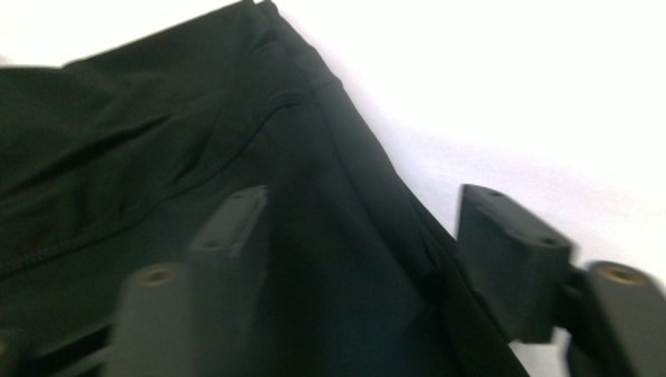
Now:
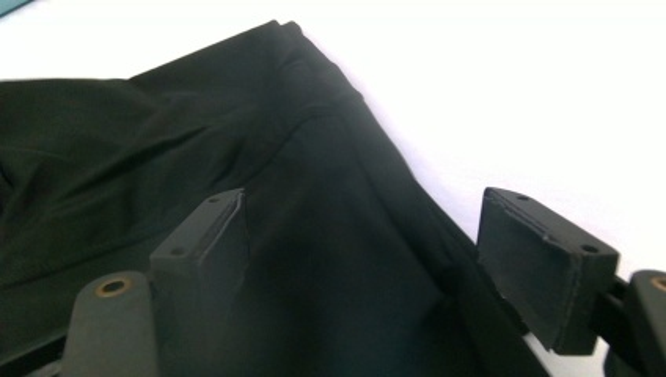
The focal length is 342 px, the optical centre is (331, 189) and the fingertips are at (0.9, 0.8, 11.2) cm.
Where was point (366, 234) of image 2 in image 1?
[345, 234]
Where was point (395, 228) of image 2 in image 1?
[375, 230]
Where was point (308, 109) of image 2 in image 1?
[282, 96]
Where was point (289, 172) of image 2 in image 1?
[261, 166]
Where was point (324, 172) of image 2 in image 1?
[300, 164]
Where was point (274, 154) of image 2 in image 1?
[244, 146]
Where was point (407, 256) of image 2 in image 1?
[388, 259]
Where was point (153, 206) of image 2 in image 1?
[109, 205]
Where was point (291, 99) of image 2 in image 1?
[264, 84]
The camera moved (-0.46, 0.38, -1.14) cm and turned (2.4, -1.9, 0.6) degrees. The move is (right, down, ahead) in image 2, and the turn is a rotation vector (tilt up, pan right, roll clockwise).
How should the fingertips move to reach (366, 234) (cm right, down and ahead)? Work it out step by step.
Match in image 1: (345, 234)
Lens distortion: small
With the camera's turn undone = (345, 234) rotated by (-2.4, 1.9, -0.6) degrees = (357, 249)
Parallax in y = 249 − 234 = 15 px
Pixels from centre = 249 − 189 = 60 px
Depth = (focal length × move down − pixels from centre × move ahead) / parallax = (342 × 0.38 − 60 × (-1.14)) / 15 = (129.96 − (-68.4)) / 15 = 198.36 / 15 = 13.2 cm
Right of the camera = (x − centre x) × depth / focal length = (366 − 331) × 13.2 / 342 = 1.4 cm
Down from the camera = (y − centre y) × depth / focal length = (234 − 189) × 13.2 / 342 = 1.7 cm
From the fingertips = (right, down, depth) − fingertips = (1.4, 1.7, 13.2) − (0.9, 0.8, 11.2) = (0.5, 0.9, 2.0) cm
Between the fingers? no
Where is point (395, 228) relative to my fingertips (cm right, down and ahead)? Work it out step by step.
Match in image 1: (375, 230)
Lens distortion: small
With the camera's turn undone = (375, 230) rotated by (-2.4, 1.9, -0.6) degrees = (387, 244)
Parallax in y = 244 − 228 = 16 px
Pixels from centre = 244 − 189 = 55 px
Depth = (focal length × move down − pixels from centre × move ahead) / parallax = (342 × 0.38 − 55 × (-1.14)) / 16 = (129.96 − (-62.7)) / 16 = 192.66 / 16 = 12.0 cm
Right of the camera = (x − centre x) × depth / focal length = (395 − 331) × 12.0 / 342 = 2.2 cm
Down from the camera = (y − centre y) × depth / focal length = (228 − 189) × 12.0 / 342 = 1.4 cm
From the fingertips = (right, down, depth) − fingertips = (2.2, 1.4, 12.0) − (0.9, 0.8, 11.2) = (1.3, 0.6, 0.8) cm
Between the fingers? maybe
